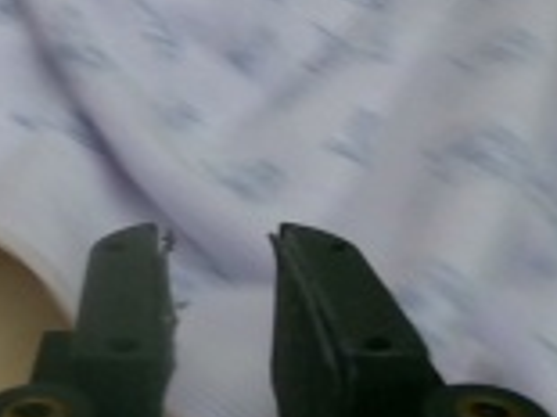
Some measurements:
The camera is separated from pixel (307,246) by 9.9 cm.
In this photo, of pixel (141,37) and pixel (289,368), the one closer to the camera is pixel (289,368).
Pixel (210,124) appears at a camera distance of 22.1 cm.
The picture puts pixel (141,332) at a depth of 8.0 cm.
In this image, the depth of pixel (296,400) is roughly 9.0 cm.
